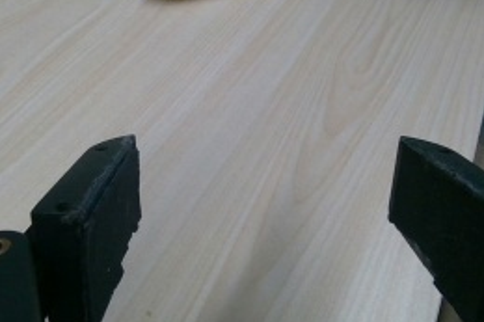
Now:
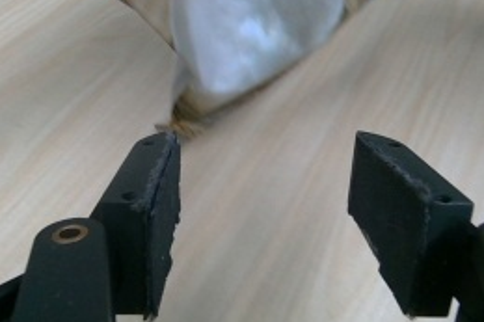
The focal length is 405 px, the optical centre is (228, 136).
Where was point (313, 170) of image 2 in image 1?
[284, 88]
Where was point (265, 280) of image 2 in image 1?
[238, 174]
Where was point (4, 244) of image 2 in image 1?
[0, 147]
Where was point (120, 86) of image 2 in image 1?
[106, 23]
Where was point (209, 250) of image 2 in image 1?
[187, 151]
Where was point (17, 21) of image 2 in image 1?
out of view
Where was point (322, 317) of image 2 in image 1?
[290, 202]
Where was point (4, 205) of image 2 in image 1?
[0, 117]
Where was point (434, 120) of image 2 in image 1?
[396, 49]
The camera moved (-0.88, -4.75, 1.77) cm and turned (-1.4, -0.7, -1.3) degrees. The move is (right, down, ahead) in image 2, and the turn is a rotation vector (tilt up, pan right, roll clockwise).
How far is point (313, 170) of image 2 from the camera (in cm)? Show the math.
In image 1: (284, 88)
Lens distortion: small
With the camera's turn undone = (284, 88) rotated by (1.4, 0.7, 1.3) degrees = (290, 79)
Parallax in y = 79 - 170 = -91 px
Pixels from centre = 79 - 136 = -57 px
Depth = (focal length · move down - pixels from centre · move ahead) / parallax = (405 · (-4.75) - (-57) · 1.77) / (-91) = (-1923.75 - (-100.89)) / (-91) = -1822.86 / (-91) = 20.0 cm
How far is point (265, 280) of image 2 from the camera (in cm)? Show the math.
In image 1: (238, 174)
Lens distortion: small
With the camera's turn undone = (238, 174) rotated by (1.4, 0.7, 1.3) degrees = (242, 164)
Parallax in y = 164 - 280 = -116 px
Pixels from centre = 164 - 136 = 28 px
Depth = (focal length · move down - pixels from centre · move ahead) / parallax = (405 · (-4.75) - 28 · 1.77) / (-116) = (-1923.75 - 49.56) / (-116) = -1973.31 / (-116) = 17.0 cm
